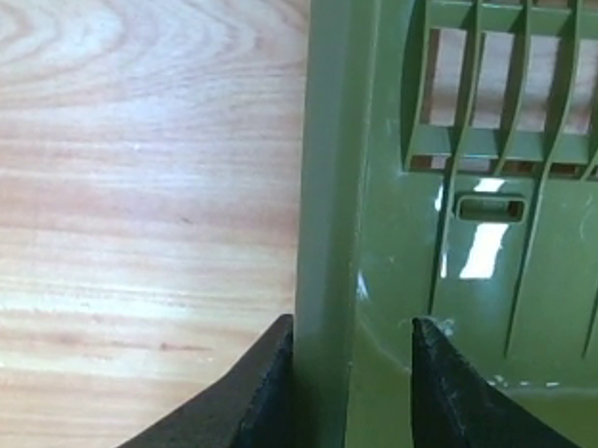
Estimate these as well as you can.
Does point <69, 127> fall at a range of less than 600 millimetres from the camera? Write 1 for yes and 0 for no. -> 1
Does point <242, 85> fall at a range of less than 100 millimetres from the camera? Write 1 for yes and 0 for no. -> 0
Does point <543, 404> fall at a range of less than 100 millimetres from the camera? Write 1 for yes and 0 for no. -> 0
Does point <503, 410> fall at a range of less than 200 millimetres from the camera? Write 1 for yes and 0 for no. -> 1
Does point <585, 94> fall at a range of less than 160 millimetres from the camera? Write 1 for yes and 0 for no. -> 0
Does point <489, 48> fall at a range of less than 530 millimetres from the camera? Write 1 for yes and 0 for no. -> 1
